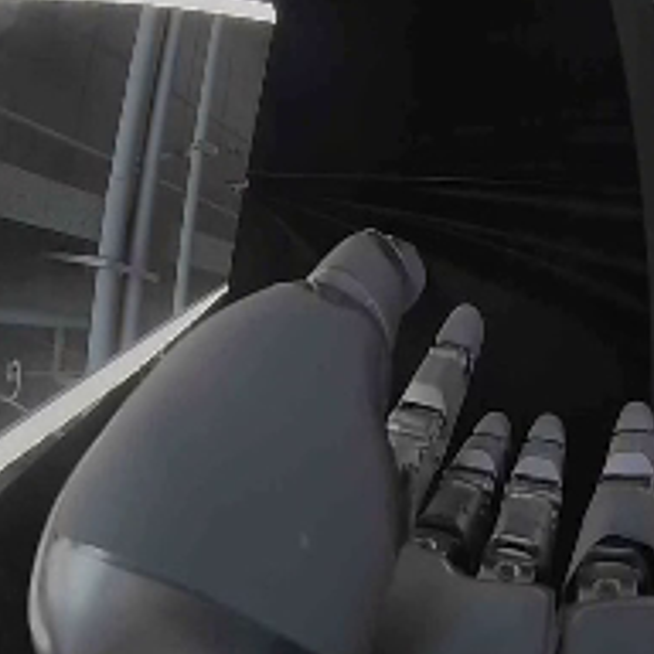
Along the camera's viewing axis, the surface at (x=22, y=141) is 1.9 m out.
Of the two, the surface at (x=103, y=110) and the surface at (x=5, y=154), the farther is the surface at (x=103, y=110).
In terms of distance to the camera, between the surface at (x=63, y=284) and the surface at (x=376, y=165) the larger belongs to the surface at (x=63, y=284).
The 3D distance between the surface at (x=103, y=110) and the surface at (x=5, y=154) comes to 0.6 m.
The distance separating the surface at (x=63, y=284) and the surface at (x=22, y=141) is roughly 0.6 m.
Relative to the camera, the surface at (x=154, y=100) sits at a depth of 2.2 m.
